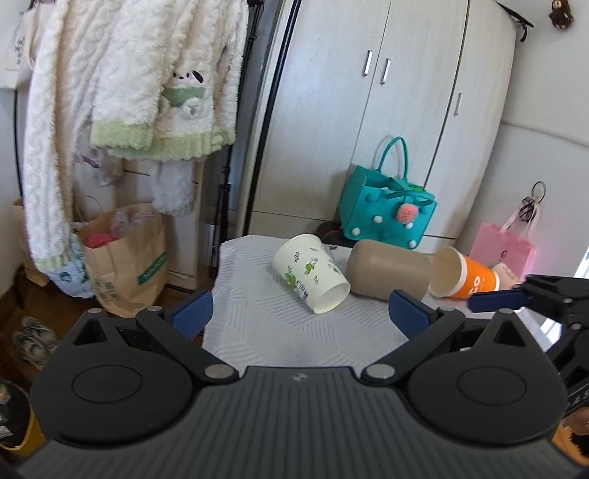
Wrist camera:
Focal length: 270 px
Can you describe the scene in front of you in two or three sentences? A table with a white cloth holds three cups lying on their sides: one white with a green pattern, one tan and one orange and white. A teal bag and a pink bag are at the back of the table, in front of tall pale cabinets. To the left, fluffy white clothes hang above a brown paper bag, with shoes on the floor nearby.
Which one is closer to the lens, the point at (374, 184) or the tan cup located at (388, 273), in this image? The tan cup located at (388, 273)
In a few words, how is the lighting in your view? Bright, with shadows in the lower left.
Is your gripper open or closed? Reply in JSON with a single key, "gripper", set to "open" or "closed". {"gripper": "open"}
